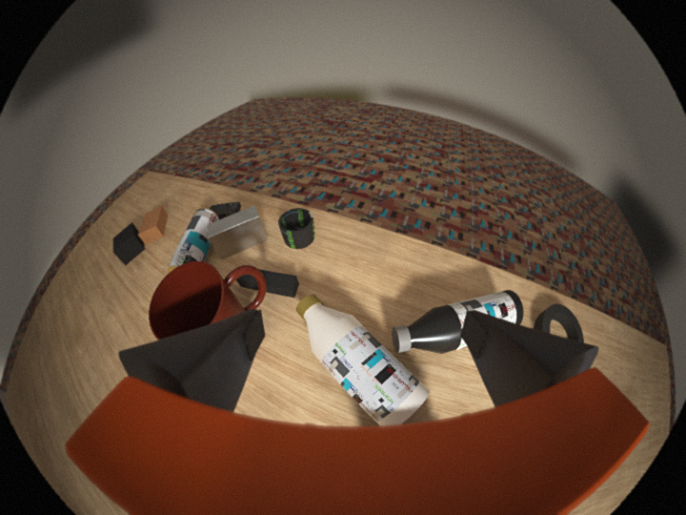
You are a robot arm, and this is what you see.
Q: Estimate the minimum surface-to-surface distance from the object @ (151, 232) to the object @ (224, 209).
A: 11.5 cm
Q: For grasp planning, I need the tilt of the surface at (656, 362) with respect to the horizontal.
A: 0 degrees
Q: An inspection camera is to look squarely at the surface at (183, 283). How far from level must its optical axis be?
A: 2 degrees
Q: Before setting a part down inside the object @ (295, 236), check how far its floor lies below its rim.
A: 3.7 cm
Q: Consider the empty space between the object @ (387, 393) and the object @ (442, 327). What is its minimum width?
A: 0.9 cm
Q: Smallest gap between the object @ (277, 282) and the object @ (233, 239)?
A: 4.9 cm
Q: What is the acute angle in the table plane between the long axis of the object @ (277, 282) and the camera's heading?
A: 79 degrees
